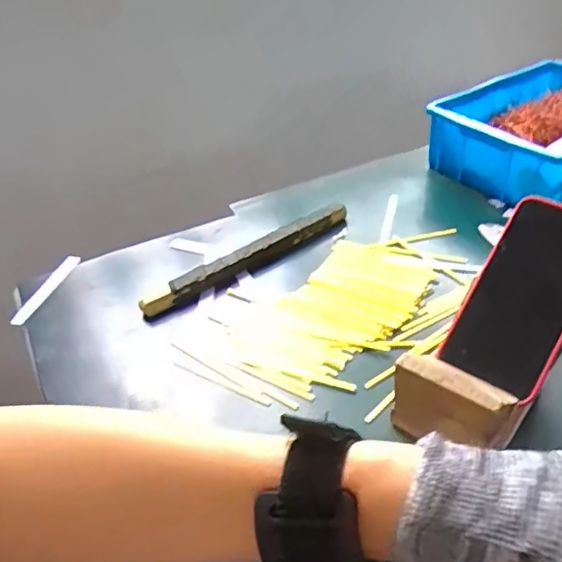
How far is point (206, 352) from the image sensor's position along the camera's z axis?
20.63 inches

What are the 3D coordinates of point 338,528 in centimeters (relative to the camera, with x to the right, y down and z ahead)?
(1.9, 8.2, 18.7)

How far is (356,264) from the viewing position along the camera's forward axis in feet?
1.936

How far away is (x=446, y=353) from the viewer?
45.4 cm

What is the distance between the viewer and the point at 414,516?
16.9 centimetres

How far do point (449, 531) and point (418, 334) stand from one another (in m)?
0.361

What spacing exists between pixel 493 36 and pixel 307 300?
1453mm

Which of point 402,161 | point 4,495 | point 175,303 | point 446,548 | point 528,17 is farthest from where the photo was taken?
point 528,17

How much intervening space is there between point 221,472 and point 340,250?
0.434 meters

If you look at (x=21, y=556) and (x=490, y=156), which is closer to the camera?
(x=21, y=556)

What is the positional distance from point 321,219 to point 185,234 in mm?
160

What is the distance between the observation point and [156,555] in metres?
0.225

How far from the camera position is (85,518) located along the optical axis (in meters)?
0.222

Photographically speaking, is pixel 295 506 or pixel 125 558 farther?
pixel 125 558

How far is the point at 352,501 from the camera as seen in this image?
0.610 feet

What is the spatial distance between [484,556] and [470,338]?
30.9 cm

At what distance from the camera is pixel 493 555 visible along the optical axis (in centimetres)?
16.3

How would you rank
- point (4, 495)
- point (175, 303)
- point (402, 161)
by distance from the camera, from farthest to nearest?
point (402, 161) > point (175, 303) > point (4, 495)

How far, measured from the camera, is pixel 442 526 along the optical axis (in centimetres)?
16.8

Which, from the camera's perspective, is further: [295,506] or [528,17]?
[528,17]

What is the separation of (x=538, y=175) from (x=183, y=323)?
42.5 cm

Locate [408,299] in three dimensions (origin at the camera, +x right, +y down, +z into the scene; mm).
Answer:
(124, 18, 552)

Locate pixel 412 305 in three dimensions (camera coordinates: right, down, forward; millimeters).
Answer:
(127, 24, 547)
